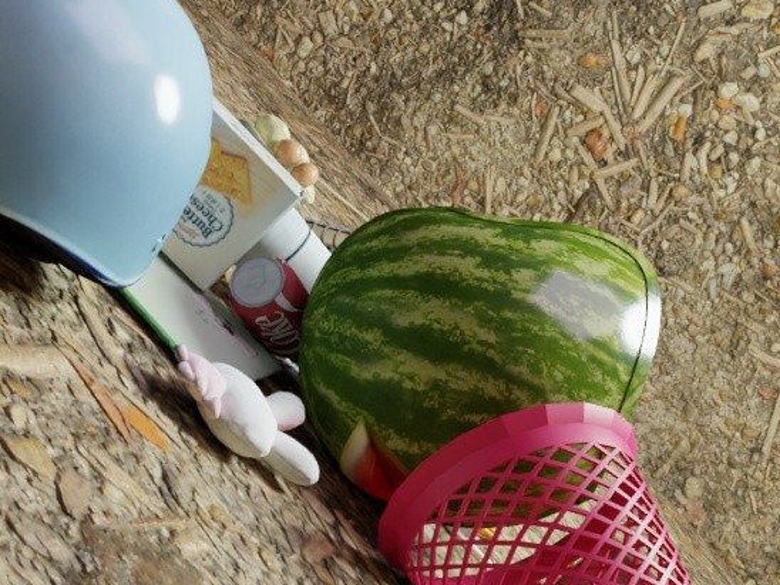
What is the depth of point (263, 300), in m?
0.982
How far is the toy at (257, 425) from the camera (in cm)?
79.9
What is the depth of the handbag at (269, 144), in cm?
117.4
